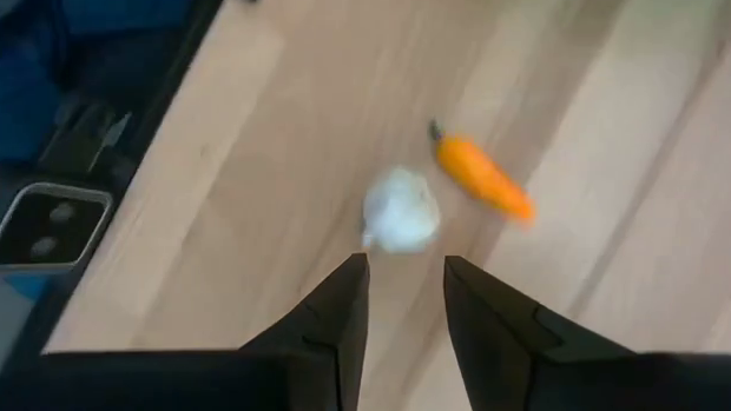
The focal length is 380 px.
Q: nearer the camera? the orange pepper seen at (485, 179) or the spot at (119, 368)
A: The spot at (119, 368)
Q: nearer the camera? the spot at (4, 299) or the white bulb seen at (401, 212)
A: The white bulb seen at (401, 212)
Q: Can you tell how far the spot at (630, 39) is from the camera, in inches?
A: 6.6 inches
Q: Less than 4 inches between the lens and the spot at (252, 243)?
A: No
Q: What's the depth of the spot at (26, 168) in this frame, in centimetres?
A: 16.3 centimetres
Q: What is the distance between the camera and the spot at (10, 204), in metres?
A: 0.156 metres
